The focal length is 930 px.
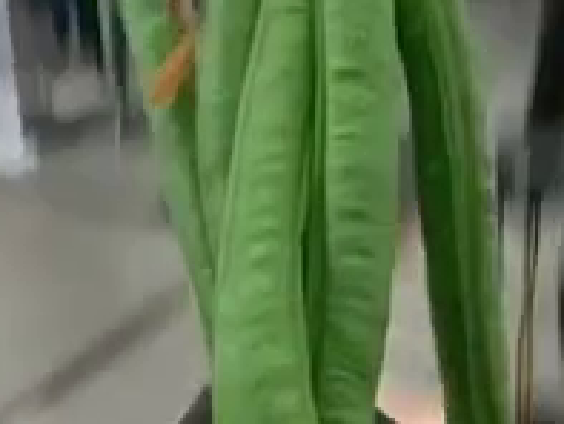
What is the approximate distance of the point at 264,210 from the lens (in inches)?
3.49

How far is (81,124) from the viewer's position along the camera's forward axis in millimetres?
4436

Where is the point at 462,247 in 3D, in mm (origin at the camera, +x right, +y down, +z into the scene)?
(19, 4, 104)

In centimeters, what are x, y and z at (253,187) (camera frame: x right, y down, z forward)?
(-0.3, -0.2, 9.0)

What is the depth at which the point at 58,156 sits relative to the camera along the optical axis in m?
4.127

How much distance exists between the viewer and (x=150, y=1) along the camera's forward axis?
0.415 feet

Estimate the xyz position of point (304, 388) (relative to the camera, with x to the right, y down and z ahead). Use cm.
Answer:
(0.2, 1.5, 8.1)

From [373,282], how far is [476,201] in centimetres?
2.2

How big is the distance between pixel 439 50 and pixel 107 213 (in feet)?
11.275

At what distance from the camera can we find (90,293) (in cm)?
286.3

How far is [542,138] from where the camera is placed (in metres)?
1.151

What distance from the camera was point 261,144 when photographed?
0.092 metres

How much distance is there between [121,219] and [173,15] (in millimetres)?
3370

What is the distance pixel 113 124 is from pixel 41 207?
1036mm

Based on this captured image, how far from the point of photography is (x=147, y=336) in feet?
8.633

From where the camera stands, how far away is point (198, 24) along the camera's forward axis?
0.393ft

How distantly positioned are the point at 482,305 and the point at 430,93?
0.024m

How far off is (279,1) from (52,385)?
2408mm
